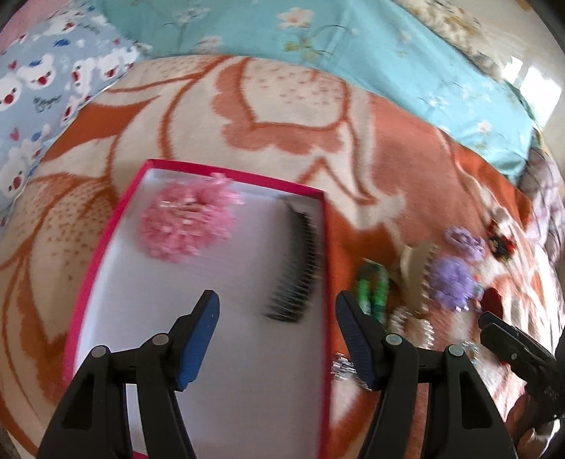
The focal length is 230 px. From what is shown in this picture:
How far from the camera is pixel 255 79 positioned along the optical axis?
35.3 cm

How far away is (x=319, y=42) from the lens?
331 millimetres

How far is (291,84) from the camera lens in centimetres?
36.2

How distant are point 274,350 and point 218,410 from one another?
7.1 cm

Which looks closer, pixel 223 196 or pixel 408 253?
pixel 223 196

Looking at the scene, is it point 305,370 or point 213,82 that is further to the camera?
point 213,82

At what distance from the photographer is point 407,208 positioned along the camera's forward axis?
12.81 inches

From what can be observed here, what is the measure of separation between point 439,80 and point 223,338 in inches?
25.19

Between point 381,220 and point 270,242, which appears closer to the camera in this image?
point 270,242

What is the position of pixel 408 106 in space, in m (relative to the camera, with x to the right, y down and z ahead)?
(0.295, -0.288, 0.416)

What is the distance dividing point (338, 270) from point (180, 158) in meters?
0.240

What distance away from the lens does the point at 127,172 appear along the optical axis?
0.237 meters

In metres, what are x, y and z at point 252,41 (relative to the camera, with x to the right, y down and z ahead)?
(-0.056, -0.371, 0.334)

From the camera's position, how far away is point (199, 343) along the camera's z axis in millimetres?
80

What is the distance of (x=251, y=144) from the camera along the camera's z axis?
303mm

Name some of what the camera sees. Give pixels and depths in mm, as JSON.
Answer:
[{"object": "black comb", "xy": [299, 267], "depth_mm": 209}, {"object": "red-rimmed box", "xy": [103, 252], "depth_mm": 157}]

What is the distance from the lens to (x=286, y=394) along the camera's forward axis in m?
0.151

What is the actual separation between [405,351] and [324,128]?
0.366 meters
